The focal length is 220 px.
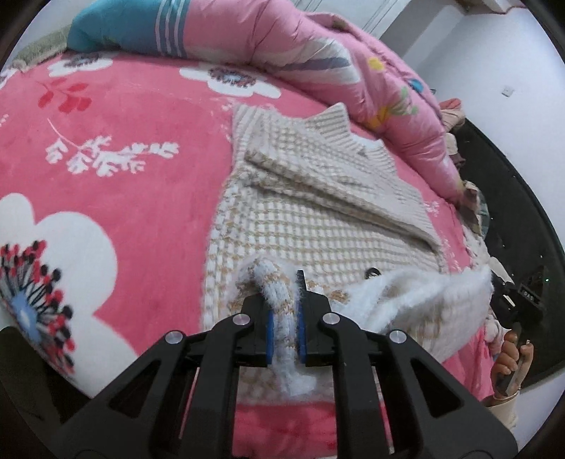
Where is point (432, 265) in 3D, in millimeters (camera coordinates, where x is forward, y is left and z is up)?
(319, -268, -73)

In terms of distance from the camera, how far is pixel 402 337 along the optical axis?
0.063m

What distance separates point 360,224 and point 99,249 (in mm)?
294

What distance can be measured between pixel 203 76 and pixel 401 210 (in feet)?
1.591

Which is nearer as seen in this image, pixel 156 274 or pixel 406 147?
pixel 156 274

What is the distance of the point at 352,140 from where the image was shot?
1.411ft

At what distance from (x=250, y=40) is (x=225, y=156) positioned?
16.36 inches

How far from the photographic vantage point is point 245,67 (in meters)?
0.506

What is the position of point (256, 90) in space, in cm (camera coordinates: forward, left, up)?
(42.8, 6.3, 30.8)

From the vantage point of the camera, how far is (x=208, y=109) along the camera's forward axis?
0.975 ft

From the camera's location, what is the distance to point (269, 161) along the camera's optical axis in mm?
221

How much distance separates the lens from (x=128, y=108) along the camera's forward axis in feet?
0.708

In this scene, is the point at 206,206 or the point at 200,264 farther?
the point at 206,206

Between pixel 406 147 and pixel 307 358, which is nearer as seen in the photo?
pixel 307 358

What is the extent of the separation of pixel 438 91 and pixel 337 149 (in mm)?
2123

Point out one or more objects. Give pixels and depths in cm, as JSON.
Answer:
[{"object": "pink blanket", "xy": [141, 212], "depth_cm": 16.2}, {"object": "pink quilt", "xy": [318, 53], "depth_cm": 44.2}]

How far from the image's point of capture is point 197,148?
233mm

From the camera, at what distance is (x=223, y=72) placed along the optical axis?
433 mm
